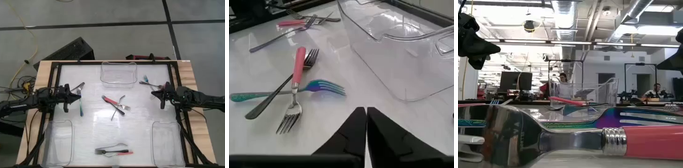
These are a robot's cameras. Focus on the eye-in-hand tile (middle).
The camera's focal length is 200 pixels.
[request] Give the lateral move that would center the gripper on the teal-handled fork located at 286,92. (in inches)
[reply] Left 4.4 inches.
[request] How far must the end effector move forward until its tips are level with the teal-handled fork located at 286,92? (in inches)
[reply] 8.1 inches.
